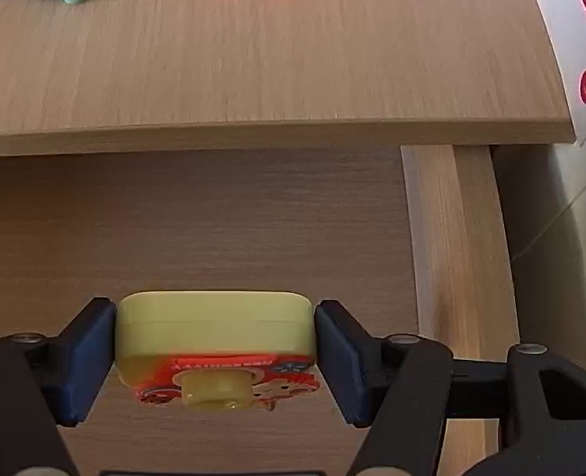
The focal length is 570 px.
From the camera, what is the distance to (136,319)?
0.116 meters

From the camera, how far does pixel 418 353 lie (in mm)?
95

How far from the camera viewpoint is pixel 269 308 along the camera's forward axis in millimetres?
121

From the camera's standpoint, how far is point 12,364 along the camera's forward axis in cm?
8.0

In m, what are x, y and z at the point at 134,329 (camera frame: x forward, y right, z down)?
(0.115, -0.032, 0.019)

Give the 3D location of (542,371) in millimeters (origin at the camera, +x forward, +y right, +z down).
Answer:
(87, 41, 23)

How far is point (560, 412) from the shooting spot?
84 millimetres

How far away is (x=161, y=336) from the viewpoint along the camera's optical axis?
11.5cm

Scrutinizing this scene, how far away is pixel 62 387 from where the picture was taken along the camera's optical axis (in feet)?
0.284

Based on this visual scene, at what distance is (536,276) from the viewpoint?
0.804ft

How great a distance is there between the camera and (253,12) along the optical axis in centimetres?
22.8

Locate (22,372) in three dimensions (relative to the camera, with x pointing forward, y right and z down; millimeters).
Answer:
(79, -40, 21)
